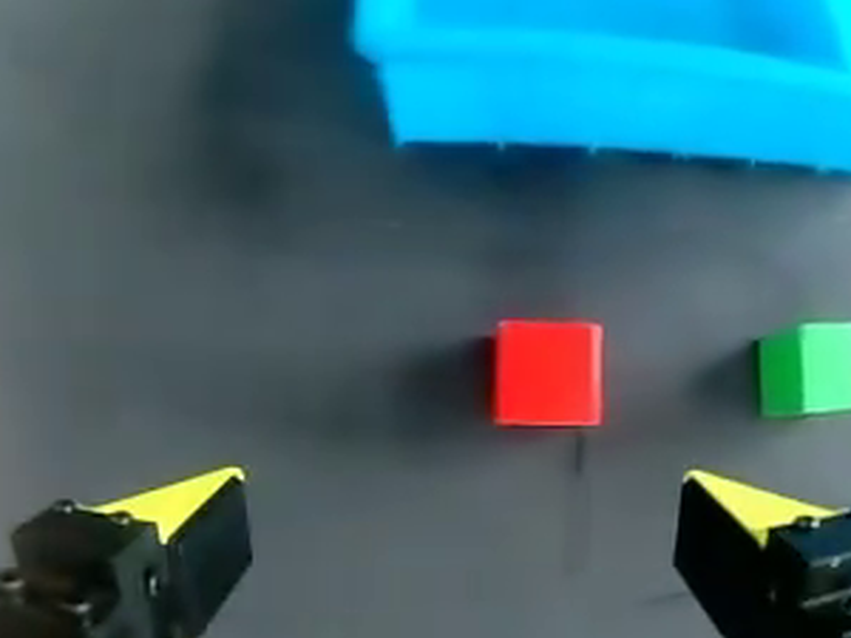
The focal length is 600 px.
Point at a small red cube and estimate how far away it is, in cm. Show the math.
Location: (551, 361)
Endpoints: (497, 374), (599, 374)
Span in the image = 599 − 497 = 102 px
Real span ≈ 3.0 cm
Distance = focal length × real span ÷ span in the image = 600 × 3.0 ÷ 102 = 17.6 cm
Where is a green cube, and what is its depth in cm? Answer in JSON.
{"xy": [815, 364], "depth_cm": 16.7}
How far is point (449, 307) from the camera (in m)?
0.20
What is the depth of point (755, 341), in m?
0.20
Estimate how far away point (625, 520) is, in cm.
18.2
